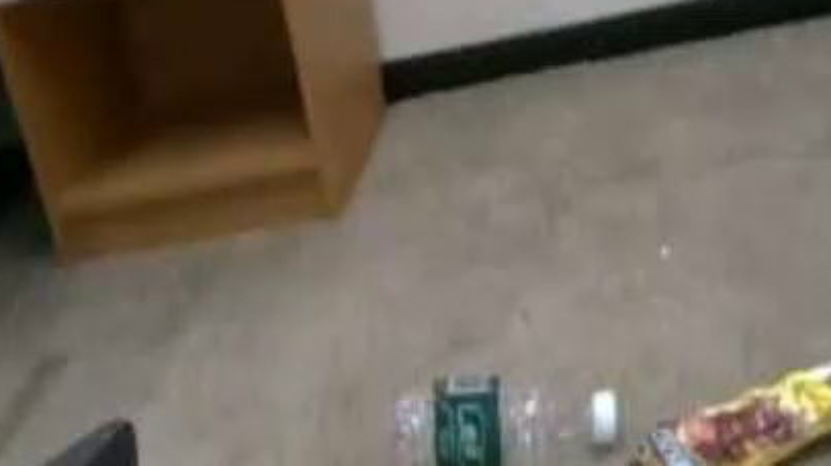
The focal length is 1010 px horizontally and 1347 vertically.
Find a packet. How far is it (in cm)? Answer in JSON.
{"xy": [696, 458], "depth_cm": 77.4}
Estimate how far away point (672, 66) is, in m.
1.413
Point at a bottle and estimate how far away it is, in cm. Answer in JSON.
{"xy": [471, 428], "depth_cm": 79.8}
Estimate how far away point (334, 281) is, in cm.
115.5
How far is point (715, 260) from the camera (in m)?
1.008
